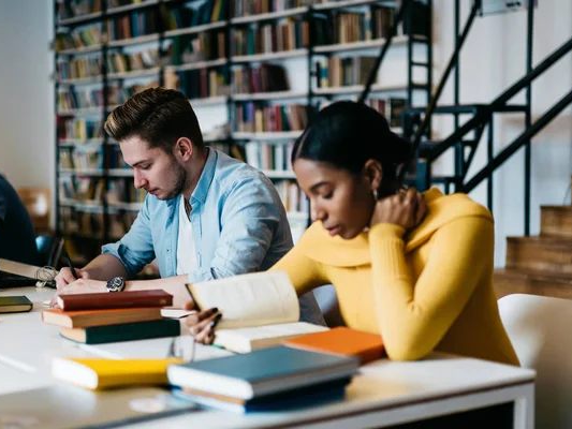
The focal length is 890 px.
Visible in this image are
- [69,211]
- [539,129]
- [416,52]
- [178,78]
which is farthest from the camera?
[69,211]

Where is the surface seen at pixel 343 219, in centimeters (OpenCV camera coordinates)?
(10, 1, 156)

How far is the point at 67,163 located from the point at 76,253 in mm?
953

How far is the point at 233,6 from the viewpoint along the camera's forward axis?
677 centimetres

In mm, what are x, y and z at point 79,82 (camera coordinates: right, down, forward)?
(-1999, -1286, 8593)

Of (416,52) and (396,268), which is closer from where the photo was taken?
(396,268)

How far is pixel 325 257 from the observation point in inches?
68.2

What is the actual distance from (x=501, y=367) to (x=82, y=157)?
25.2 feet

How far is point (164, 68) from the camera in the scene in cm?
747

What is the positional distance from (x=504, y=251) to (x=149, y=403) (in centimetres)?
431

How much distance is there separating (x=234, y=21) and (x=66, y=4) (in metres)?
2.74

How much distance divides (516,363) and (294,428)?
2.12ft

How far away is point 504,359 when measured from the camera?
160 centimetres

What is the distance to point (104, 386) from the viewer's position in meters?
1.26

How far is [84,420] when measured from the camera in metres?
1.11

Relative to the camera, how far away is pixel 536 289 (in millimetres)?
4258

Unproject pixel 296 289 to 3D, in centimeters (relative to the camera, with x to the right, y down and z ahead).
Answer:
(2, 15, 181)

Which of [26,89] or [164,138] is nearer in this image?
[164,138]

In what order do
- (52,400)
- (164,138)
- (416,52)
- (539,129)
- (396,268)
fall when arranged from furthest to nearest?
(416,52)
(539,129)
(164,138)
(396,268)
(52,400)

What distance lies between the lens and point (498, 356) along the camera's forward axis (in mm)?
1594

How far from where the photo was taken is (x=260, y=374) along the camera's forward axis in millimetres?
1143

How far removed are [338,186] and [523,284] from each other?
2986 mm

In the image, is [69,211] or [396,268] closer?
[396,268]
